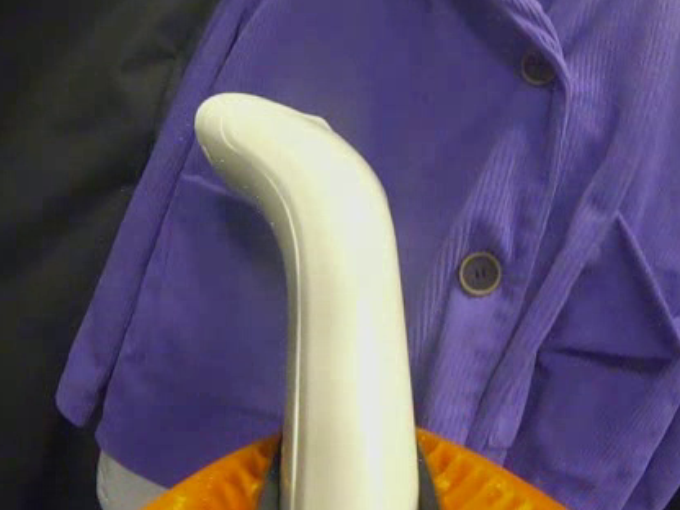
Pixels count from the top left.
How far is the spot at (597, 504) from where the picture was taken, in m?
0.240 metres.
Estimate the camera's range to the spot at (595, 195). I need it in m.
0.232 metres.
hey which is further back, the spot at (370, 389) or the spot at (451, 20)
The spot at (451, 20).
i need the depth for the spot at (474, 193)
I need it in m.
0.253 metres.
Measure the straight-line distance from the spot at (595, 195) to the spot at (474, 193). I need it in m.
0.059 metres.
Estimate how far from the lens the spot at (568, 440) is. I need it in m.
0.244 metres.
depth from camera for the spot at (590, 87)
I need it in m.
0.238 metres.
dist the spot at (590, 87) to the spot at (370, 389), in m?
0.215 metres.
